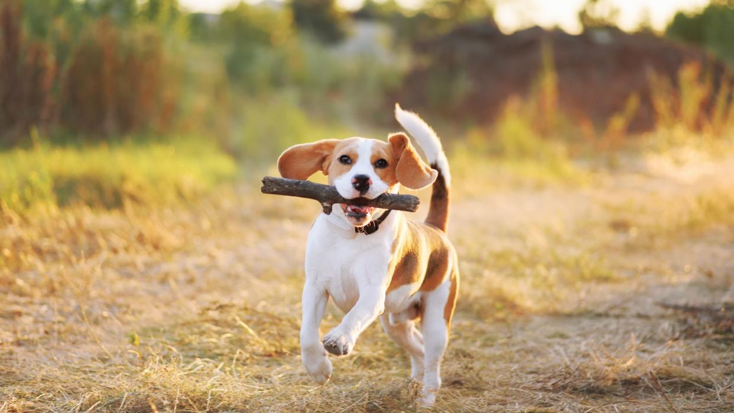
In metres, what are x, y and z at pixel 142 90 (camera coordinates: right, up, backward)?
(-3.00, 1.56, -10.02)

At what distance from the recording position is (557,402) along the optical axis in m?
3.68

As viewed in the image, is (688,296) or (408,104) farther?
(408,104)

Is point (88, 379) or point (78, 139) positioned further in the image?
point (78, 139)

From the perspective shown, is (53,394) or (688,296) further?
(688,296)

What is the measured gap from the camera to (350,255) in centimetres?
333

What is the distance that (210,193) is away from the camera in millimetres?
8422

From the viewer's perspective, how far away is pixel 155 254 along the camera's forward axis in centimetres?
608

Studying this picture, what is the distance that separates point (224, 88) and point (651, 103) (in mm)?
9376

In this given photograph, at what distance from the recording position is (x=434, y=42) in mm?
17797

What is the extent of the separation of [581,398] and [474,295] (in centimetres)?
185

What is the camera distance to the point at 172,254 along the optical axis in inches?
243

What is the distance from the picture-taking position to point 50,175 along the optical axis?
7656mm

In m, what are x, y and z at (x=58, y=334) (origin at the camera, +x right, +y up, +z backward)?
(-1.80, -0.74, -4.38)

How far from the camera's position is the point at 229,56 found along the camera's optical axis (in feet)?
51.3

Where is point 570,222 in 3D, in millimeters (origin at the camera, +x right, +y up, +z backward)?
(2247, -177, -8297)

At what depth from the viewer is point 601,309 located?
5352 mm

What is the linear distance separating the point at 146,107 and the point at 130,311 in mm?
5912

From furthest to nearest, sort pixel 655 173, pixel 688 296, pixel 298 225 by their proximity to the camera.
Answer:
pixel 655 173
pixel 298 225
pixel 688 296

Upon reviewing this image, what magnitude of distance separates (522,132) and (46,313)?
9.80 m

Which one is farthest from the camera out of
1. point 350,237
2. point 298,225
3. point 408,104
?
point 408,104

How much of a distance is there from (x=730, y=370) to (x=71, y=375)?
135 inches

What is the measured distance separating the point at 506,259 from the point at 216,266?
8.15 feet
